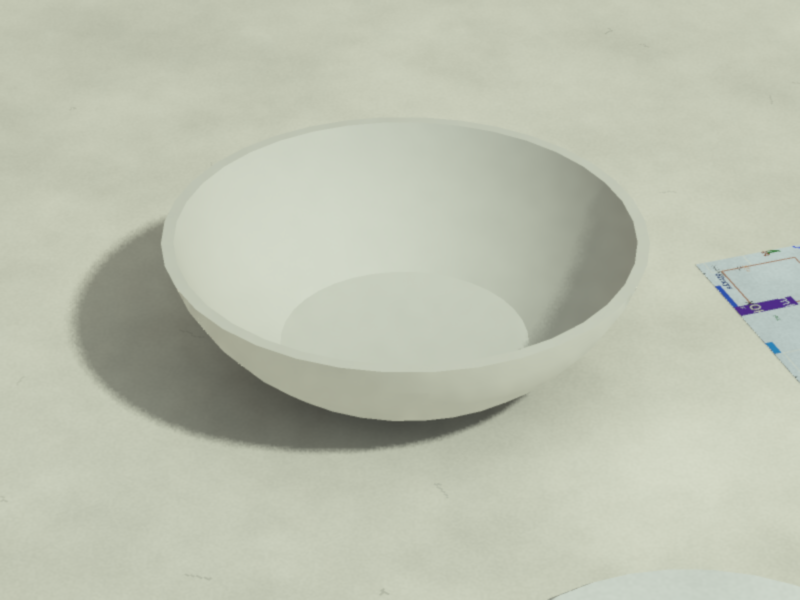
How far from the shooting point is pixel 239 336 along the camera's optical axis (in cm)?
45.6

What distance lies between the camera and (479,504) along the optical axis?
0.463m

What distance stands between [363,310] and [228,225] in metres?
0.041

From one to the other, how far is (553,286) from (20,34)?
0.236 meters

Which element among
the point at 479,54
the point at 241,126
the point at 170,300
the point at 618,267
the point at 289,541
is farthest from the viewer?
the point at 479,54

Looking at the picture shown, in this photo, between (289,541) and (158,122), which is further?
(158,122)

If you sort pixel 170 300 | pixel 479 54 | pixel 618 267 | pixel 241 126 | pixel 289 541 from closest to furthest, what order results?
pixel 289 541 → pixel 618 267 → pixel 170 300 → pixel 241 126 → pixel 479 54

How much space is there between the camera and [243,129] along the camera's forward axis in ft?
2.010

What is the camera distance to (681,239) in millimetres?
561

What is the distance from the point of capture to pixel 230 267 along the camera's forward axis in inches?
20.30

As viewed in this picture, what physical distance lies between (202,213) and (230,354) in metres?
0.054

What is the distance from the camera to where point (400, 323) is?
0.518m

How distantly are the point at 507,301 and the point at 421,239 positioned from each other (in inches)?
1.25

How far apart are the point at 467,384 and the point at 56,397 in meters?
0.110

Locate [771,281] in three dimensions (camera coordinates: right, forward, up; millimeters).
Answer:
(100, 542, 5)

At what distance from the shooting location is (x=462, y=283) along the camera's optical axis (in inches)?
21.01

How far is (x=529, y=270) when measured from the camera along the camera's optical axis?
0.528 metres

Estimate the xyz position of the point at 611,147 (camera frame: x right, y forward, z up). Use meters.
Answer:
(0.063, 0.604, 0.046)

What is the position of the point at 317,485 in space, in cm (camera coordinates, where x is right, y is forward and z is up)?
(-1.9, 46.8, -4.3)

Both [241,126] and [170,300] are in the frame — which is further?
[241,126]

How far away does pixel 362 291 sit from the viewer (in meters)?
0.530

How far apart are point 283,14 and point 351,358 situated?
0.688 ft

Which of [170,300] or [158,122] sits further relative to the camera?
[158,122]
